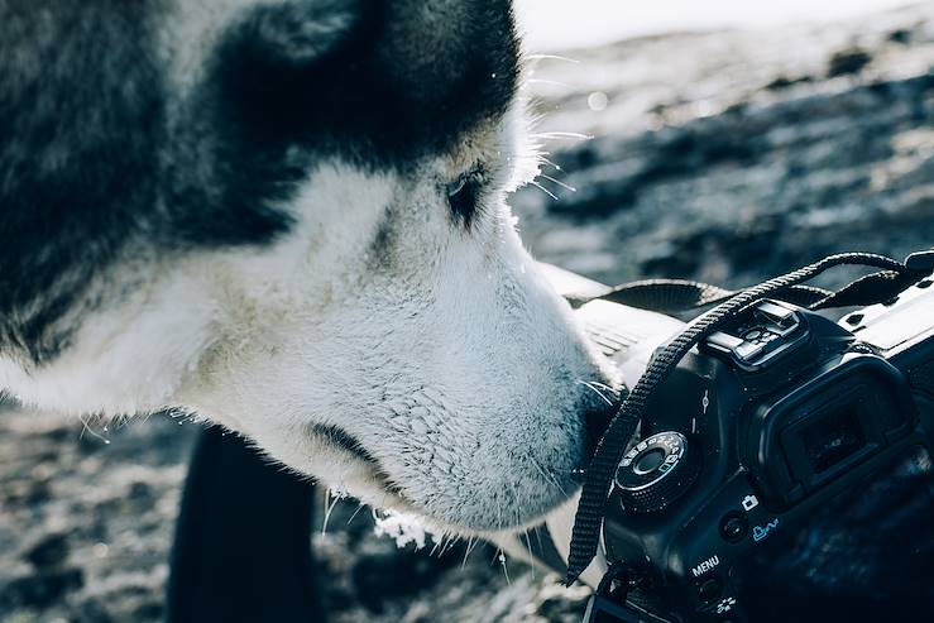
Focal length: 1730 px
The camera mode dial — depth?
41.7 centimeters
distance camera the spot at column 379, row 344
46.2 centimeters
Checking: how far is the spot at column 418, row 423 from my camera right now?
47.3 centimeters
